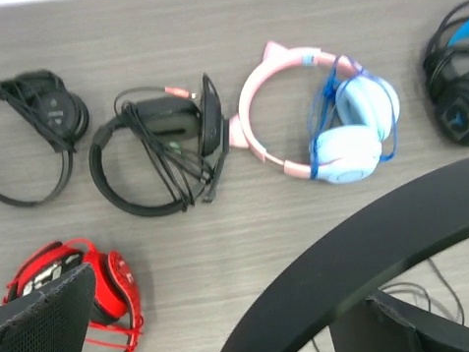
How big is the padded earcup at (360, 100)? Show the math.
Physical size ≈ 8.3 cm
Opposite edges: (337, 90), (398, 117)
Size in the image = √((398 − 337)² + (117 − 90)²) = 67 px
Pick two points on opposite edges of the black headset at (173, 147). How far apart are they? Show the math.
Physical size ≈ 17.9 cm
Opposite edges: (90, 163), (229, 137)
Size in the image = √((229 − 90)² + (163 − 137)²) = 141 px
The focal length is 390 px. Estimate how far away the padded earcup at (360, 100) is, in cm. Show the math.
Depth = focal length × physical size ÷ size in the image = 390 × 8.3 ÷ 67 = 48.3 cm
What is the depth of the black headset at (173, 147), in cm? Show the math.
Depth = focal length × physical size ÷ size in the image = 390 × 17.9 ÷ 141 = 49.5 cm
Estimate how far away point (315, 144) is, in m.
0.480
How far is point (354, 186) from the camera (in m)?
0.530
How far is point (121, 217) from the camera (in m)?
0.521
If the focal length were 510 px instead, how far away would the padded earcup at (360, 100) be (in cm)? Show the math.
Depth = focal length × physical size ÷ size in the image = 510 × 8.3 ÷ 67 = 63.2 cm
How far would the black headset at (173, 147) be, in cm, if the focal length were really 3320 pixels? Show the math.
Depth = focal length × physical size ÷ size in the image = 3320 × 17.9 ÷ 141 = 421.5 cm
